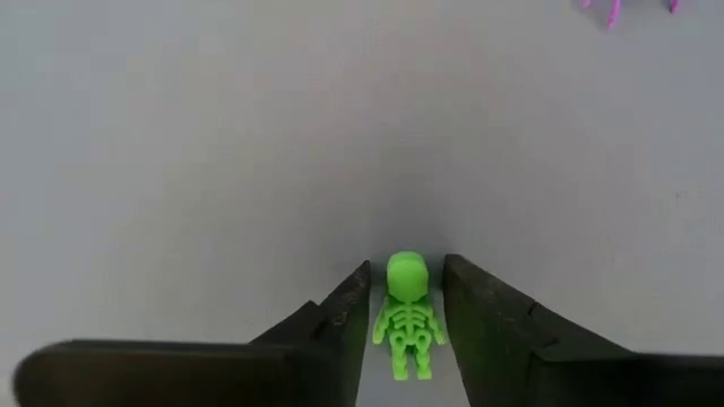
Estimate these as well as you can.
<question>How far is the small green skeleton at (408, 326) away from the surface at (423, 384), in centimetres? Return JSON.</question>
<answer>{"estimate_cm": 2.4}</answer>
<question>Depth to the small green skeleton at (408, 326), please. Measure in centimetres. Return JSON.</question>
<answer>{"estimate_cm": 9.6}</answer>
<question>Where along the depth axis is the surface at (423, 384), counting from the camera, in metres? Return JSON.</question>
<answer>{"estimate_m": 0.107}</answer>
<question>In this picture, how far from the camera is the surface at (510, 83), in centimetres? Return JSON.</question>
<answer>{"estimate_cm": 9.1}</answer>
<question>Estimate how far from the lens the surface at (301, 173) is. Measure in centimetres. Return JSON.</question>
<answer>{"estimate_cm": 9.5}</answer>
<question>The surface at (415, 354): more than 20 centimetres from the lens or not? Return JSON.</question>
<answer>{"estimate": false}</answer>
